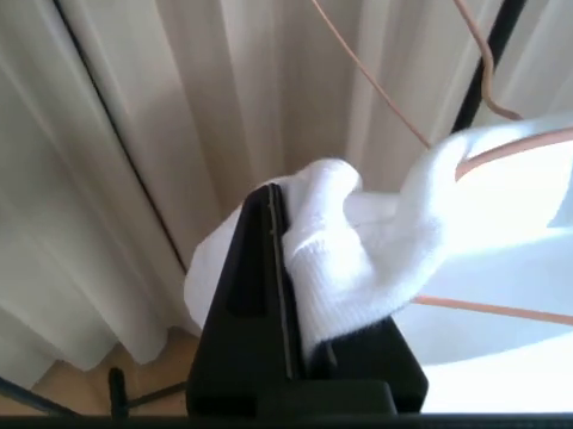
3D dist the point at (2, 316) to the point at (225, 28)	84.5 centimetres
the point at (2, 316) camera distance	87.1 centimetres
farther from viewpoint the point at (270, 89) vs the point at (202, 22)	the point at (270, 89)
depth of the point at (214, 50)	58.9 centimetres
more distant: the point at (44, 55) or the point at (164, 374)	the point at (164, 374)
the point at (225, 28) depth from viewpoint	55.5 centimetres
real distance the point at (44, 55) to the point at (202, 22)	22.1 centimetres
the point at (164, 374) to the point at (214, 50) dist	100.1 centimetres
